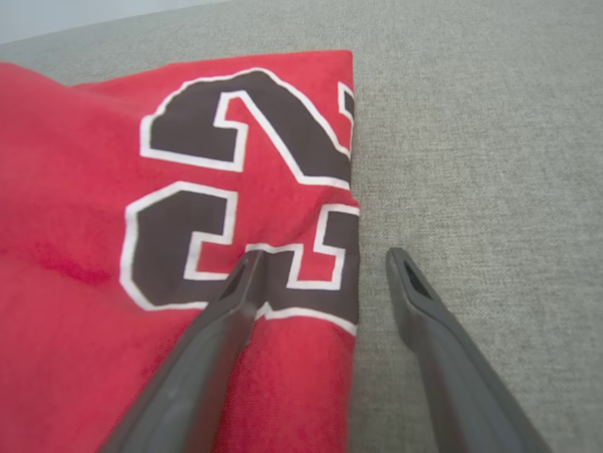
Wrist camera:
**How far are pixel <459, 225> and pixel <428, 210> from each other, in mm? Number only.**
12

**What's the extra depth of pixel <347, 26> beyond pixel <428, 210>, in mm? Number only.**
92

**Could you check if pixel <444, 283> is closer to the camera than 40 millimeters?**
No

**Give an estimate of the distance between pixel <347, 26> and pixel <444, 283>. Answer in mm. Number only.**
180

